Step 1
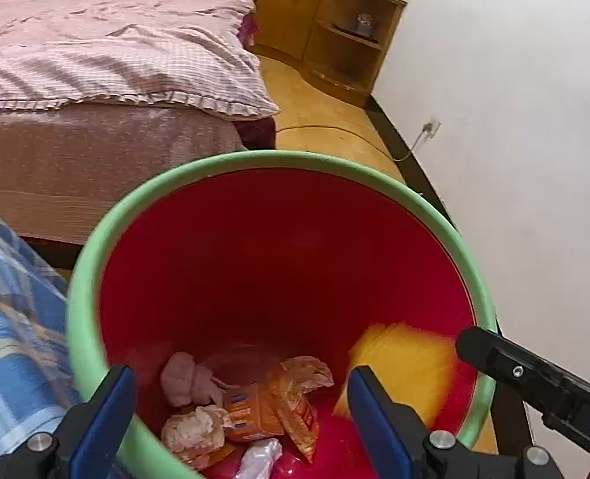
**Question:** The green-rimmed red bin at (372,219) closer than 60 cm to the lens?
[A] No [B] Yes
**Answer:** B

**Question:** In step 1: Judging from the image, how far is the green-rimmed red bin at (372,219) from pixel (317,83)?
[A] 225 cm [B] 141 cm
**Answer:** A

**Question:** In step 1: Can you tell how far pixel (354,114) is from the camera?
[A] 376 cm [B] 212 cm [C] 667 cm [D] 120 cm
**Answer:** B

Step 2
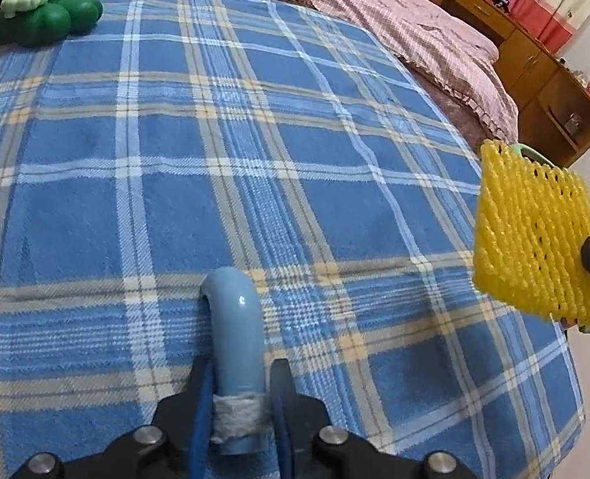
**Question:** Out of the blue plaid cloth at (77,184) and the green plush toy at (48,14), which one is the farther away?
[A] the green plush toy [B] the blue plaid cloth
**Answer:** A

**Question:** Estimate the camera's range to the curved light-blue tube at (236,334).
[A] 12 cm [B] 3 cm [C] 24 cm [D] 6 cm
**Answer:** A

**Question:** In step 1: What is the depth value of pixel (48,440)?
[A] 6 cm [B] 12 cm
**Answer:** A

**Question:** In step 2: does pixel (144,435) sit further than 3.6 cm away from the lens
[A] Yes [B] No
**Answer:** A

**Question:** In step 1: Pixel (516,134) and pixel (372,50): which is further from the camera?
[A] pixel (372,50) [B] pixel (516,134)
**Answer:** A

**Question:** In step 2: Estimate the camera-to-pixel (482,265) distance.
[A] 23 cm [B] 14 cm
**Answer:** B

